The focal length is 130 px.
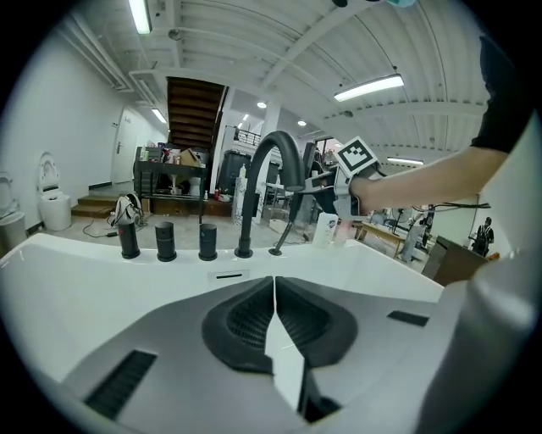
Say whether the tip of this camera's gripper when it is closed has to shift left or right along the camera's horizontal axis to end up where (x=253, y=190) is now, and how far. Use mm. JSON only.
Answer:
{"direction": "left", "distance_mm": 49}

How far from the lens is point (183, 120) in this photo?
2.408 metres

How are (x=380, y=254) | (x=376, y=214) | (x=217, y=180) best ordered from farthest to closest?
(x=376, y=214)
(x=217, y=180)
(x=380, y=254)

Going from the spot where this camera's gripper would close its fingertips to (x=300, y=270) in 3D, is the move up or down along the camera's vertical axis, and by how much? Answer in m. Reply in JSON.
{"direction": "down", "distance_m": 0.134}

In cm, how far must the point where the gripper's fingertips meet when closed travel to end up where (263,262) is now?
24.8

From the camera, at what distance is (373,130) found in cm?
245.6

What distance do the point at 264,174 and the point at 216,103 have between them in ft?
7.074

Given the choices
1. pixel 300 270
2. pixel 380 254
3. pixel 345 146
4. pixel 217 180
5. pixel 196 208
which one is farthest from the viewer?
pixel 217 180

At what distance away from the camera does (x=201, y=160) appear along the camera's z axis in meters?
2.714

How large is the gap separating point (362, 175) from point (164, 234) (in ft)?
1.434

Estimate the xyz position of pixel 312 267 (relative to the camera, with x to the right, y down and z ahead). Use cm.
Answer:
(15.8, 19.0, 44.9)

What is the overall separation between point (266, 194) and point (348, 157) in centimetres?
271.8

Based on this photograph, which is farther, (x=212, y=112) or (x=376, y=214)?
(x=376, y=214)

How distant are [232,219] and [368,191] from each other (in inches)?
90.52

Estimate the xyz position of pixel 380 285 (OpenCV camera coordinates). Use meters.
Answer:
(0.541, 0.337, 0.469)

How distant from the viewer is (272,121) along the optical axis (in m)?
2.249

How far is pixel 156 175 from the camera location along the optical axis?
170.7 cm

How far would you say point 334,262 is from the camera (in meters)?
0.518

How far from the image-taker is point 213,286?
28.6 cm

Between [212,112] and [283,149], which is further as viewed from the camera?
[212,112]

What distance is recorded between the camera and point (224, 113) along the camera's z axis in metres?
2.160

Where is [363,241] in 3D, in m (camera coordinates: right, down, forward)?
(2.252, 0.585, 2.673)

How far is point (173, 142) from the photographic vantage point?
294.5cm

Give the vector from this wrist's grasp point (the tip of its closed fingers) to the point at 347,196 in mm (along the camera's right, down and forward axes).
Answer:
(151, -97, 130)

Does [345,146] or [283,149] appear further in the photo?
[345,146]

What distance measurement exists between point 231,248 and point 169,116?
3669mm

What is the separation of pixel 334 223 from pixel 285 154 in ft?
1.398
